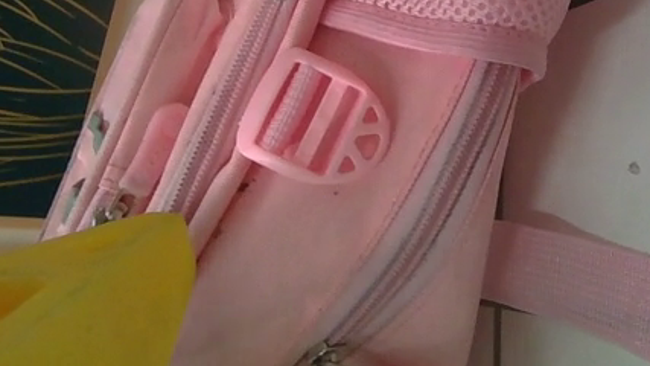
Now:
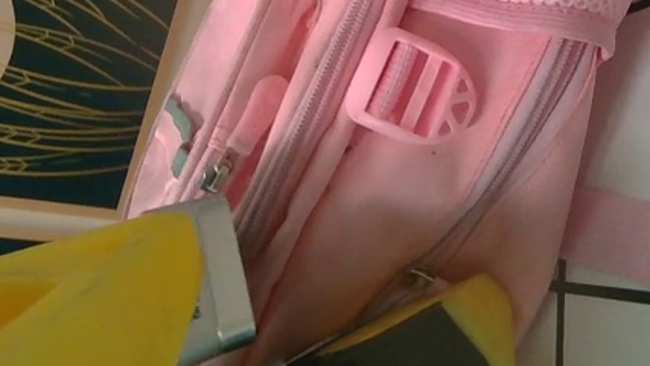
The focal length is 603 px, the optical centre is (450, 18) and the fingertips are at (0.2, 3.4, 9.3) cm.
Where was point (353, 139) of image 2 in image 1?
[248, 176]
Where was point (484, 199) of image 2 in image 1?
[403, 255]
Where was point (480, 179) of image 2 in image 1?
[392, 225]
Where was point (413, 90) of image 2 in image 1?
[310, 120]
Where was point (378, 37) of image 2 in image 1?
[279, 59]
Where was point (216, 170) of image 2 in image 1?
[108, 215]
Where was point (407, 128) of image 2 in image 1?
[300, 165]
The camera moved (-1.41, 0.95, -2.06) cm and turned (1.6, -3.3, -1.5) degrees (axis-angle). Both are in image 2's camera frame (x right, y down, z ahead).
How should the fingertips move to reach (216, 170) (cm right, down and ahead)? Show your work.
Same point in image 1: (108, 215)
Lens distortion: small
Without the rotation = (108, 215) rotated by (-1.6, 3.3, 1.5) degrees = (145, 219)
Shift in x = 145 - 216 = -71 px
Pixels from centre = 145 - 450 = -305 px
Depth = (focal length × move right - pixels from centre × move ahead) / shift = (603 × (-1.41) - (-305) × (-2.06)) / (-71) = (-850.23 - 628.3) / (-71) = -1478.53 / (-71) = 20.8 cm
Right of the camera = (x - centre x) × depth / focal length = (216 - 450) × 20.8 / 603 = -8.1 cm
Down from the camera = (y - centre y) × depth / focal length = (170 - 18) × 20.8 / 603 = 5.2 cm
From the fingertips = (right, down, depth) - fingertips = (-8.1, 5.2, 20.8) - (0.2, 3.4, 9.3) = (-8.3, 1.8, 11.5) cm
Would closing now pinch that exact spot? no
